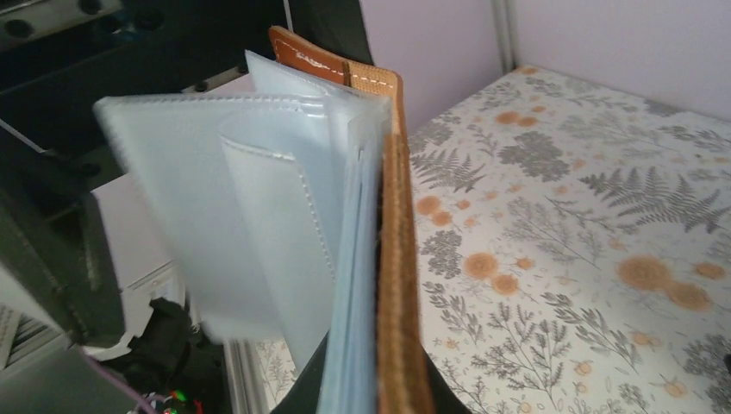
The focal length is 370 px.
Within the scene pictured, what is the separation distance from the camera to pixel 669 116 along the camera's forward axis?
0.535m

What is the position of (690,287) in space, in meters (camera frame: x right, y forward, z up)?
(0.326, 0.369, -0.078)

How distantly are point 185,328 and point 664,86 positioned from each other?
0.745 metres

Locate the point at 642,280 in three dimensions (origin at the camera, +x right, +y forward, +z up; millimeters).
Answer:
(294, 391, -75)

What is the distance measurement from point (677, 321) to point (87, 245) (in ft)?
1.527

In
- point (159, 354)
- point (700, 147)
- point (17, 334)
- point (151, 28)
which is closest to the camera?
point (151, 28)

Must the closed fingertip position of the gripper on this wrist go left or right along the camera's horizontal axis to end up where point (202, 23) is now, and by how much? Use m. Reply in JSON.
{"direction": "left", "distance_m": 0.056}

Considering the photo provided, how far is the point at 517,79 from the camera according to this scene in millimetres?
746

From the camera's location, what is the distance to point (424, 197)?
607 millimetres

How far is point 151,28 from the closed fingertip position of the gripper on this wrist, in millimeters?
116

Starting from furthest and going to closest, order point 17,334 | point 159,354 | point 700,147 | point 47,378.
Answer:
point 17,334
point 47,378
point 700,147
point 159,354

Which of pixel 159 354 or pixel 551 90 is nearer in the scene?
pixel 159 354

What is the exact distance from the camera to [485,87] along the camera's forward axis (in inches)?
30.24

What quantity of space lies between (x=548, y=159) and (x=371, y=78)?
536mm

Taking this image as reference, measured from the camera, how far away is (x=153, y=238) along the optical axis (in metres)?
0.699

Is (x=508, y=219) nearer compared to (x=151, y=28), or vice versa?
(x=151, y=28)

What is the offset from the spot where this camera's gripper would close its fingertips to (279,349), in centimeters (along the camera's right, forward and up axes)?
(-12.1, 40.6, -15.5)

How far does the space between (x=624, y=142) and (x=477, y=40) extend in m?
0.362

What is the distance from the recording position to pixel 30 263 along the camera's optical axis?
0.289 ft

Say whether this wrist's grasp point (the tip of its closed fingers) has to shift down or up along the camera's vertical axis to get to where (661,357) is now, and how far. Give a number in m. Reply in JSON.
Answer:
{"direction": "down", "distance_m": 0.102}

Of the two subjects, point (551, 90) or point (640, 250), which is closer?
point (640, 250)

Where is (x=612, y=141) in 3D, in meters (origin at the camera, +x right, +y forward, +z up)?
(0.362, 0.540, 0.101)

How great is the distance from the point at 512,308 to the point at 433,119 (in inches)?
17.63

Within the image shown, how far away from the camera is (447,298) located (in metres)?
0.462

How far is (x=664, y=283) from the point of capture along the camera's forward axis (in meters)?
0.381

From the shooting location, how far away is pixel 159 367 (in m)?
0.402

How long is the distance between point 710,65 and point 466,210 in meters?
0.361
